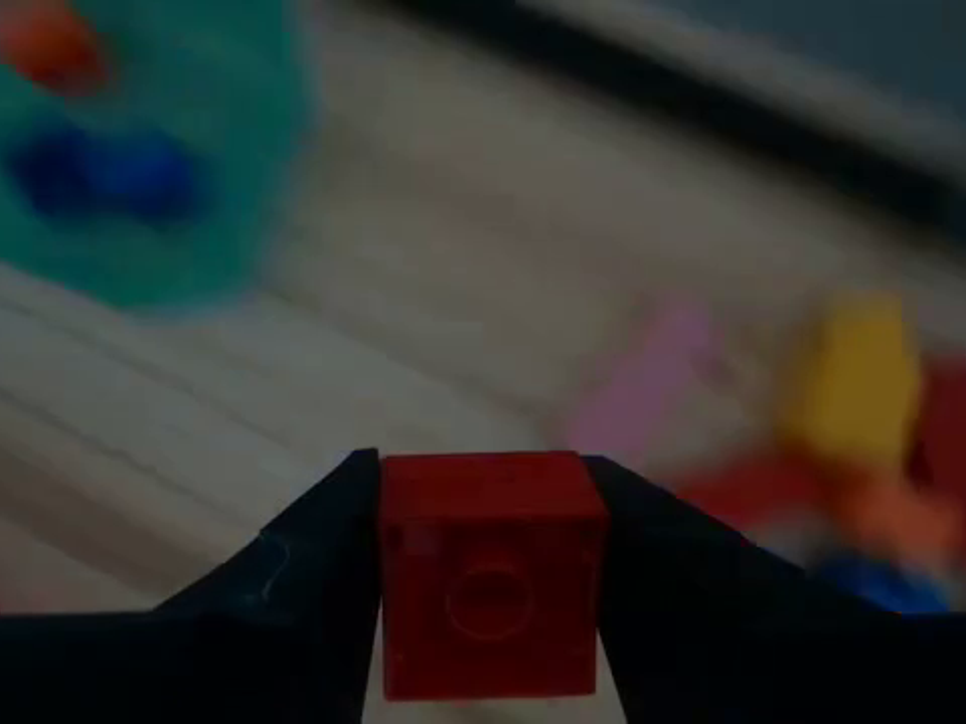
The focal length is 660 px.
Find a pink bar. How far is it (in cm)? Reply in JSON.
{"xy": [616, 419], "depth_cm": 25.5}
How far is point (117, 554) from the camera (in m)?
0.290
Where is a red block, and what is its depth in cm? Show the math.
Position in the image: (492, 519)
Opposite edges: (382, 579), (599, 573)
Size in pixels = √((599 - 382)² + (579 - 573)²) = 217 px
Actual size ≈ 2.9 cm
Depth = focal length · actual size / size in pixels = 660 · 2.9 / 217 = 8.8 cm
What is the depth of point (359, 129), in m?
0.277
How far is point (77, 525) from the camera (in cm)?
29.1
